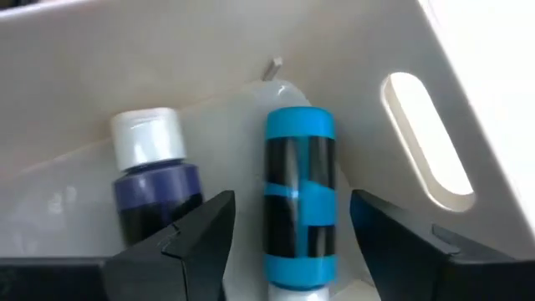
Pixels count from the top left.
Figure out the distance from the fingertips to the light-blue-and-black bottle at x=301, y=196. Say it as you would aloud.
One centimetre.
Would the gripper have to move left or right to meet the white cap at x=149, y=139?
Left.
